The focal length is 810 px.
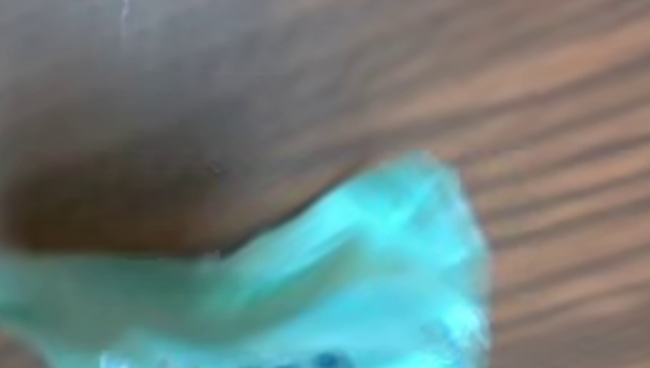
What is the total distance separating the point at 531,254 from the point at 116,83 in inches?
3.34

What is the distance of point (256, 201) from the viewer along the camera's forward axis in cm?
14.8

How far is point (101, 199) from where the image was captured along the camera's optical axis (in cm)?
14.0

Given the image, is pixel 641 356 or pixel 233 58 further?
pixel 641 356

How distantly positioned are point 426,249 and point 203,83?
4.9cm

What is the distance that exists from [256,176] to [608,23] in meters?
0.072

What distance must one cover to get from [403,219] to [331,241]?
0.040 ft

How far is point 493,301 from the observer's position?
0.161 metres

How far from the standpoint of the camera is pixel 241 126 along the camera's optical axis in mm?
146

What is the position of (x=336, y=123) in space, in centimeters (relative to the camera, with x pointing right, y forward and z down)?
(0.2, 15.1, -1.1)

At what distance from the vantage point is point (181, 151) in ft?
0.472

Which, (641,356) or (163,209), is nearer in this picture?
(163,209)

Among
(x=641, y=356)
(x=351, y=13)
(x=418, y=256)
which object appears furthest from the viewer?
(x=641, y=356)

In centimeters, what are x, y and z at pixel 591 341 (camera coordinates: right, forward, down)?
(5.3, 16.7, 3.2)

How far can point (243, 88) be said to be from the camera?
0.479 ft

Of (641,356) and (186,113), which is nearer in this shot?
(186,113)

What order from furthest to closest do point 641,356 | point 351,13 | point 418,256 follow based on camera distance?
point 641,356, point 351,13, point 418,256

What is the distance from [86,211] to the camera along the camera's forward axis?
0.140 metres

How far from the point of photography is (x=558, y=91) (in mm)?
162

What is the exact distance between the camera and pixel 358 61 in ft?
0.496

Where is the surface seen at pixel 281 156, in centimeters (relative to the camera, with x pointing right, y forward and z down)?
(-0.8, 14.8, -0.5)

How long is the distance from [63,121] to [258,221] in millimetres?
39

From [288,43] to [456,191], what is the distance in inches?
1.64
